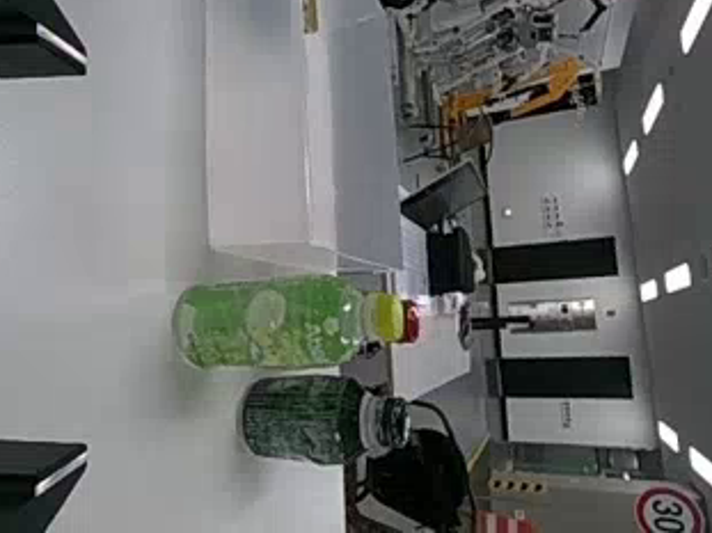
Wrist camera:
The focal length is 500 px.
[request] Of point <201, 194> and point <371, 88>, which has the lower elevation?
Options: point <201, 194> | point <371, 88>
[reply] point <201, 194>
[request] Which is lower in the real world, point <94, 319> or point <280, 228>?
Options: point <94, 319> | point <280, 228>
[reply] point <94, 319>
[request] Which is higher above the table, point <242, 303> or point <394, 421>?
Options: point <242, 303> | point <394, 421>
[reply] point <394, 421>
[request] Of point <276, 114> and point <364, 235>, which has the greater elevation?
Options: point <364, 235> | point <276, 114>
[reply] point <276, 114>
